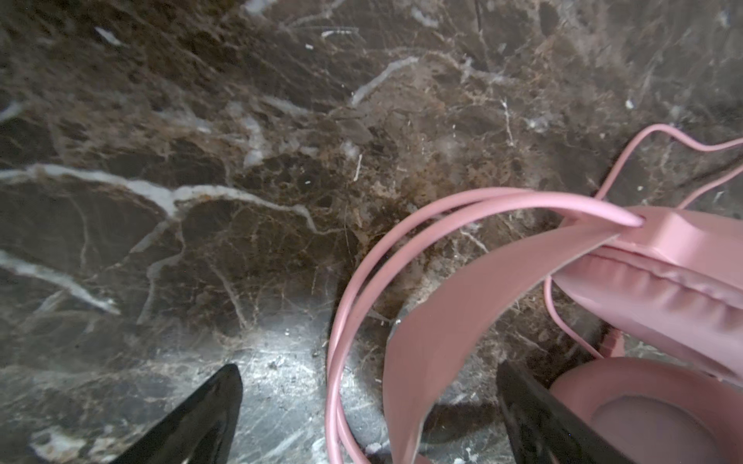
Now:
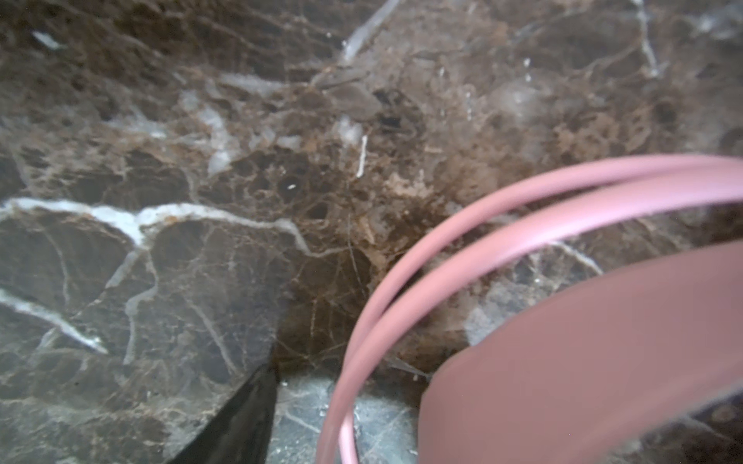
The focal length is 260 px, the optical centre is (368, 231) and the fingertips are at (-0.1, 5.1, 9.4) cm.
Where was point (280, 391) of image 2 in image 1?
[283, 340]
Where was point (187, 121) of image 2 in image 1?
[231, 123]
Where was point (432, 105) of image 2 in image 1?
[402, 142]
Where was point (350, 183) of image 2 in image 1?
[349, 185]
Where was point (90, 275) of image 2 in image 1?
[114, 241]
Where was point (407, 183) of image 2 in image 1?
[385, 189]
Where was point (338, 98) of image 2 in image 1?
[345, 127]
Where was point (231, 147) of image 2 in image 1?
[265, 148]
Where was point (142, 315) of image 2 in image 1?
[164, 278]
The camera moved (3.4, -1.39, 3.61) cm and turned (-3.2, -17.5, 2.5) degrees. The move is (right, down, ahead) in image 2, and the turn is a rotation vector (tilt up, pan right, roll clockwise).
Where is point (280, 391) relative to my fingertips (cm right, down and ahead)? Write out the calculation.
Match in image 1: (283, 340)
Lens distortion: small
Corrected for the turn = (283, 340) rotated by (3.2, 17.5, -2.5) degrees = (370, 320)
Disparity in x = 370 - 280 = 90 px
Pixels from centre = 370 - 368 = 2 px
Depth = (focal length * move right - pixels from centre * move ahead) / disparity = (260 * 3.4 - 2 * 3.61) / 90 = (884 - 7.22) / 90 = 876.78 / 90 = 9.7 cm
Right of the camera ≈ -3.3 cm
Down from the camera ≈ 5.6 cm
Offset = (right, down, depth) - fingertips = (-3.3, 5.6, 9.7) - (-0.1, 5.1, 9.4) = (-3.2, 0.5, 0.3) cm
Would the fingertips close on that exact spot? maybe
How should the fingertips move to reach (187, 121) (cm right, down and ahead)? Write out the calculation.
Match in image 1: (231, 123)
Lens distortion: small
Corrected for the turn = (231, 123) rotated by (3.2, 17.5, -2.5) degrees = (315, 122)
Disparity in x = 315 - 187 = 128 px
Pixels from centre = 315 - 368 = -53 px
Depth = (focal length * move right - pixels from centre * move ahead) / disparity = (260 * 3.4 - (-53) * 3.61) / 128 = (884 - (-191.33)) / 128 = 1075.33 / 128 = 8.4 cm
Right of the camera ≈ -5.9 cm
Down from the camera ≈ -3.4 cm
Offset = (right, down, depth) - fingertips = (-5.9, -3.4, 8.4) - (-0.1, 5.1, 9.4) = (-5.8, -8.5, -1.0) cm
Would the fingertips close on that exact spot? no
